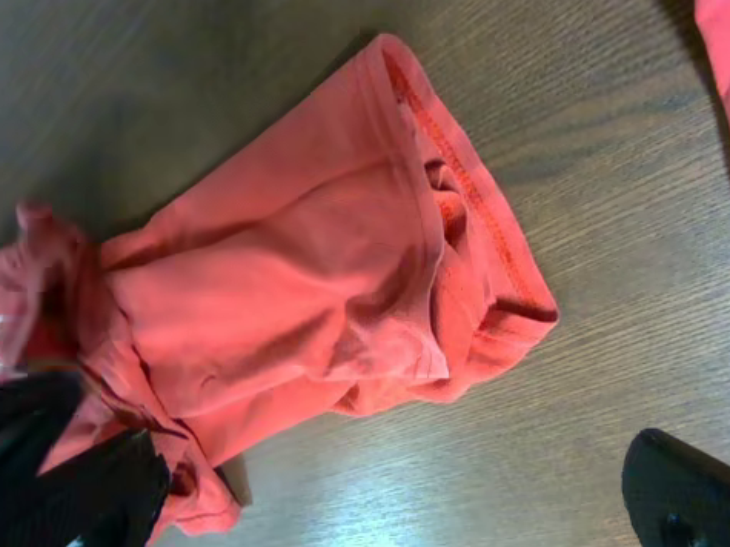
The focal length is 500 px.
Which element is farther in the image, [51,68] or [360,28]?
[51,68]

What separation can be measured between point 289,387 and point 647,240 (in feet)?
0.625

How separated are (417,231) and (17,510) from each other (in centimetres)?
15.5

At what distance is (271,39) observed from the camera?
24.4cm

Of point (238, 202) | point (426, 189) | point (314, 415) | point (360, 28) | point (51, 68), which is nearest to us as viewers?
point (426, 189)

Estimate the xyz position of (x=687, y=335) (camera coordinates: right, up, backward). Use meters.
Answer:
(0.136, -0.026, -0.202)

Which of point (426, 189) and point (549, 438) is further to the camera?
point (549, 438)

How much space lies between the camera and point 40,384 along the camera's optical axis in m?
0.224

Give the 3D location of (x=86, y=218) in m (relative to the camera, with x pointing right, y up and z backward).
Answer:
(-0.182, 0.036, -0.336)

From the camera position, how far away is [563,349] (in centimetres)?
22.6

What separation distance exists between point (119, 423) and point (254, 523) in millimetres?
119

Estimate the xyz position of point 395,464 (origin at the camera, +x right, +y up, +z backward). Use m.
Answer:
(0.018, -0.110, -0.286)

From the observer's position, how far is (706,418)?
208 mm

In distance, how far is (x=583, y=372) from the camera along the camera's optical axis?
22.5 cm

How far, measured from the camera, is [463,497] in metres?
0.273

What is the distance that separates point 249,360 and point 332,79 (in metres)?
0.145

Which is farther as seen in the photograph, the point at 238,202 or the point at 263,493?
the point at 263,493

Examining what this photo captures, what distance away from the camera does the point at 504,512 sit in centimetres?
26.5

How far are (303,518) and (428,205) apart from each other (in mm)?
241

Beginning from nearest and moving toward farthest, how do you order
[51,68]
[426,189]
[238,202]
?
[426,189] → [238,202] → [51,68]

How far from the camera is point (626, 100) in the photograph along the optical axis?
18.8 cm

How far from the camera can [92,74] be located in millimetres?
298

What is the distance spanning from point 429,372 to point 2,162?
1.093 ft
